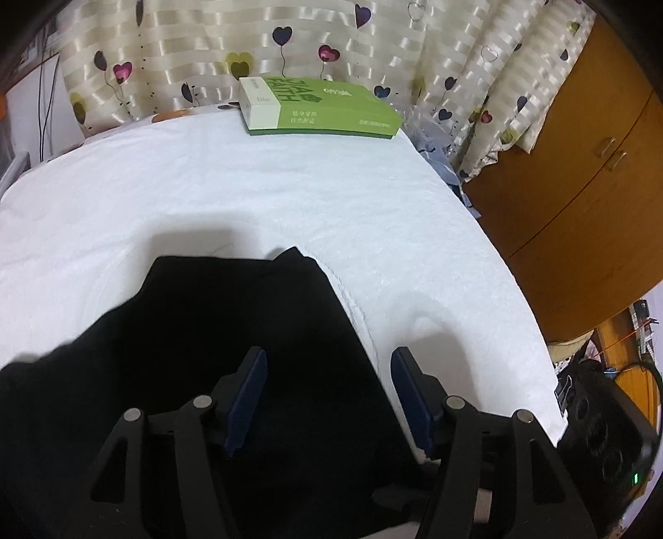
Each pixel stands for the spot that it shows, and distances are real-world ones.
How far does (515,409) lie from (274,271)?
27.7 cm

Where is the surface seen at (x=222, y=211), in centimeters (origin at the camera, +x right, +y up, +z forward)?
(-9.6, 6.7, 21.2)

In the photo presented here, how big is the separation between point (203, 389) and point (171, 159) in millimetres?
252

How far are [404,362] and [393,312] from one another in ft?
0.378

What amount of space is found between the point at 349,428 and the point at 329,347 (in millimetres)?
55

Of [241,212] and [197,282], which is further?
[241,212]

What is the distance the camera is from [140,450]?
45 mm

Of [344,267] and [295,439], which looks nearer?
[295,439]

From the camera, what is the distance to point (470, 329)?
0.729 feet

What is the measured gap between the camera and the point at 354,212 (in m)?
0.254

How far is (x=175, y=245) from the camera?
183 mm

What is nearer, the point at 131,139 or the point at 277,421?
the point at 277,421

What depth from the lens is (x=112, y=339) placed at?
127mm

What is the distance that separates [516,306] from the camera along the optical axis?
261mm

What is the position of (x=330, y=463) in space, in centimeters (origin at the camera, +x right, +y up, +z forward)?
(0.2, -10.7, 12.6)

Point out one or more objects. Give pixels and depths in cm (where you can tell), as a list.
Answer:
- heart-patterned curtain (290, 42)
- white towel-covered table (248, 187): 23.4 cm
- wooden cabinet (580, 187)
- black pants (215, 332): 15.1 cm

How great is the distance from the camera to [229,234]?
0.202 metres

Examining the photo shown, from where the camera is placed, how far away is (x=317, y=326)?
0.554ft
